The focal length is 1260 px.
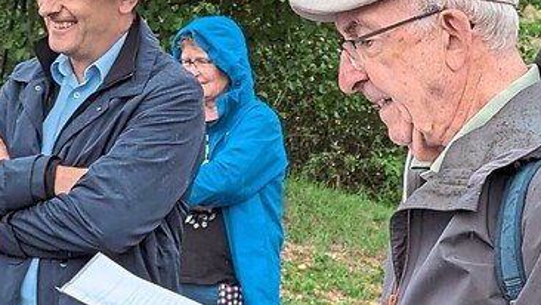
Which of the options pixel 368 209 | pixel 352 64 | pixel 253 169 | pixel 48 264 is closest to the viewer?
pixel 352 64

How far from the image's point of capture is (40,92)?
3.50 meters

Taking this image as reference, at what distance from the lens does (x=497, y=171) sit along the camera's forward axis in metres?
1.87

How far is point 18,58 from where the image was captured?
470 inches

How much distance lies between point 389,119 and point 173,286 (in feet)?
4.68

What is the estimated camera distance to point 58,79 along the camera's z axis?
348 centimetres

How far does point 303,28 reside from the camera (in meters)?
12.9

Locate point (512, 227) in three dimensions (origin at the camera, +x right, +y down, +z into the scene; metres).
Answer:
(0.35, 0.11, 1.82)

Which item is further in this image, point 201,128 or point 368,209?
point 368,209

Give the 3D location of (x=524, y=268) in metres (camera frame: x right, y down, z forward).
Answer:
(0.36, 0.17, 1.80)

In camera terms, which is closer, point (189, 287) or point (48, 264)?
point (48, 264)

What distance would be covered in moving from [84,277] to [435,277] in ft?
3.69

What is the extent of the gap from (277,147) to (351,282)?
20.9 ft

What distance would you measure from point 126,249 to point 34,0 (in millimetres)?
8850

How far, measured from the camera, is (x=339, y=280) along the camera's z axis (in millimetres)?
11085

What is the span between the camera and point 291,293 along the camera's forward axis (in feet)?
34.1

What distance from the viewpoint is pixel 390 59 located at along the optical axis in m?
2.07

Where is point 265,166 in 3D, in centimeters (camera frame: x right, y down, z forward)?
(-2, 5, 479)

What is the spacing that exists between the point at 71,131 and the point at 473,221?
5.64ft

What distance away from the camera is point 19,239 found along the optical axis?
3247 mm

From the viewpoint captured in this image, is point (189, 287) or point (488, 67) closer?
point (488, 67)

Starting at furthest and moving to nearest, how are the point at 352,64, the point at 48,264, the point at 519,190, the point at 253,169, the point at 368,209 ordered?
the point at 368,209, the point at 253,169, the point at 48,264, the point at 352,64, the point at 519,190

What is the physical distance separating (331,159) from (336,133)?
13.5 inches
